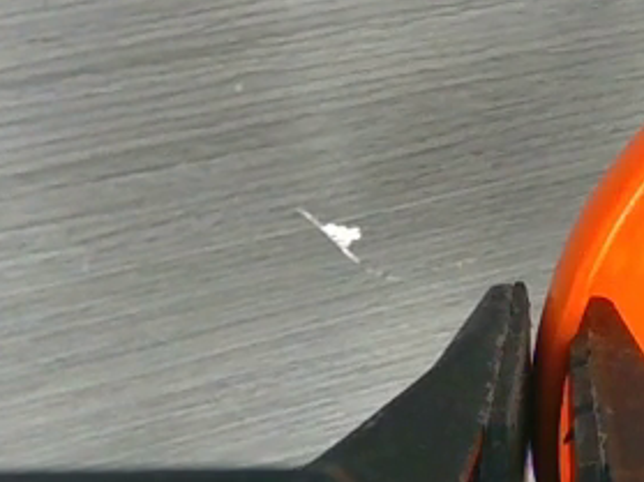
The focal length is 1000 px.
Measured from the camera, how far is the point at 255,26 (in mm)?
302

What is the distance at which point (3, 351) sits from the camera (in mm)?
313

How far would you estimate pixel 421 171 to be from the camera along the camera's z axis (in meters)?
0.31

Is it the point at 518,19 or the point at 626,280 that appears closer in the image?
the point at 626,280

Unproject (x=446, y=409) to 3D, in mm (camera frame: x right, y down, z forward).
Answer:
(12, 16, 94)

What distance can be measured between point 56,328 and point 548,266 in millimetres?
146

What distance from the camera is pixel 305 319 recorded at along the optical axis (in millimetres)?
313

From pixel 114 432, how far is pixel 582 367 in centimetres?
23.4

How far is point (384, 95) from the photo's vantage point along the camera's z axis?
12.02 inches

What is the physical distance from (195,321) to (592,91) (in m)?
0.14

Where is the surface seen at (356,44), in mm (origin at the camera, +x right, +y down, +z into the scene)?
(11, -59, 303)

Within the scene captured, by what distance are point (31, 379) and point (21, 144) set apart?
6.7 cm

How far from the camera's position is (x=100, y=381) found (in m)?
0.32

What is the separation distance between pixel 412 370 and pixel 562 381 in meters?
0.22

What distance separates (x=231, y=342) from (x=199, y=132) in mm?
63

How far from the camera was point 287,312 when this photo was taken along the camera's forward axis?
1.026 ft

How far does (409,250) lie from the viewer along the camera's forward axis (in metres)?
0.31

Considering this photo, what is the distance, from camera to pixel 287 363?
1.032 feet

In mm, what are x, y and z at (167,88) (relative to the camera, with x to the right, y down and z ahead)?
(-43, -44, 304)

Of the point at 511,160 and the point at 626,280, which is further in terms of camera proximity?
the point at 511,160

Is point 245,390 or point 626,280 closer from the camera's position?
point 626,280
